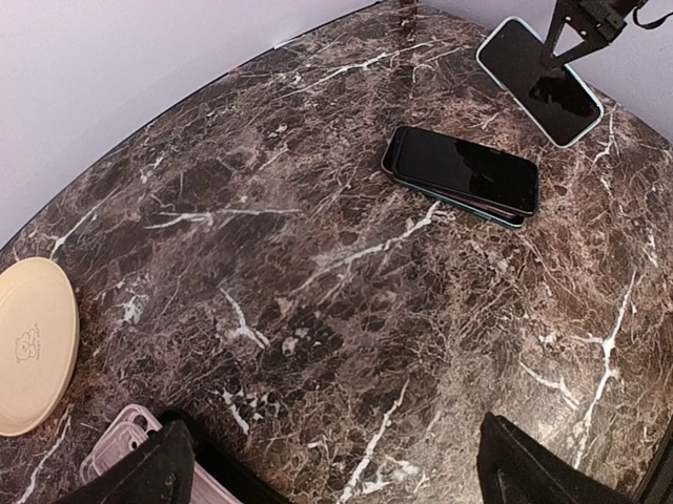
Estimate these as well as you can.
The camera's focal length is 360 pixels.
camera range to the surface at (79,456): 23.9 centimetres
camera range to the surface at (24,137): 33.4 centimetres
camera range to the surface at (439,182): 32.3 centimetres
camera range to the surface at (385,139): 39.0 centimetres
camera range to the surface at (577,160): 36.2 centimetres
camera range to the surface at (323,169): 37.3 centimetres
